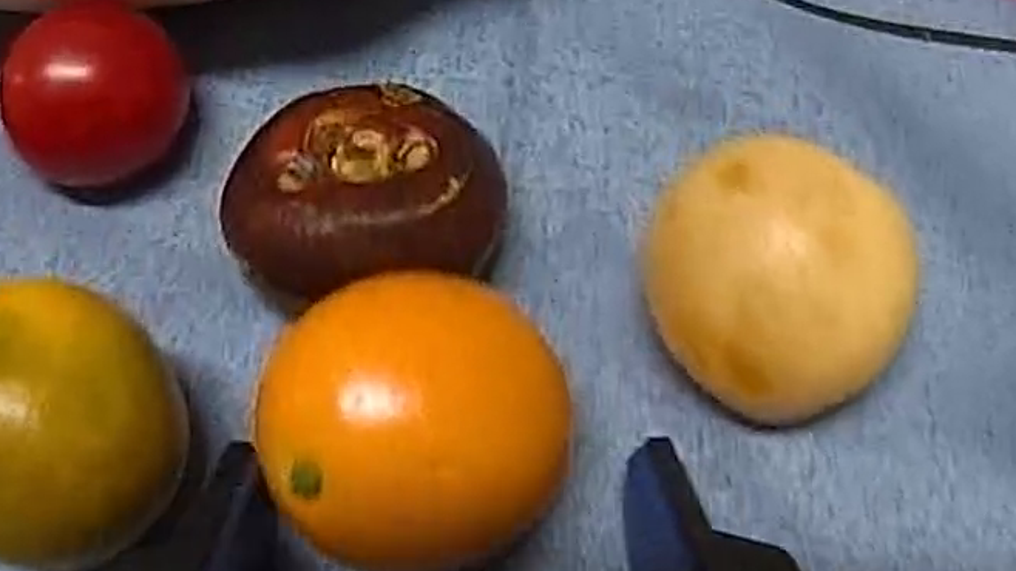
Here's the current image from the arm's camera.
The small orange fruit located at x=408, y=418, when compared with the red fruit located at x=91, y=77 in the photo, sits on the right.
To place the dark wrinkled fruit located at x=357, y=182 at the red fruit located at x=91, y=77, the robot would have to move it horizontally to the left in the image.
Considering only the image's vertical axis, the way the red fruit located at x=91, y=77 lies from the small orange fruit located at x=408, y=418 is up.
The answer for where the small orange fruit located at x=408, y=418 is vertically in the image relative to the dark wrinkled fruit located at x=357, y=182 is down.
